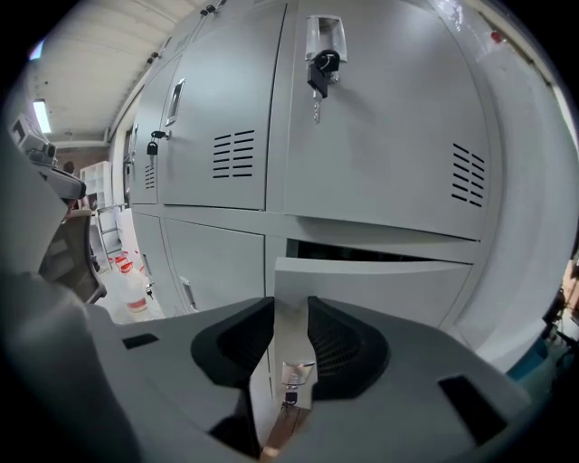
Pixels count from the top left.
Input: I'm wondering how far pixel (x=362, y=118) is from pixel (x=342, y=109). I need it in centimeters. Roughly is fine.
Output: ~2 centimeters
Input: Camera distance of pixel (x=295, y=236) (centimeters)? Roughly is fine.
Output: It's about 16 centimeters away.
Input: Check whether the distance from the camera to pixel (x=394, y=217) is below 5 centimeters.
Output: No
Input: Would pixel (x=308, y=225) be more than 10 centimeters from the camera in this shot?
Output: Yes
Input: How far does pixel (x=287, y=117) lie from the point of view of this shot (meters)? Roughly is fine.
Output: The camera is 0.13 meters from pixel (x=287, y=117).
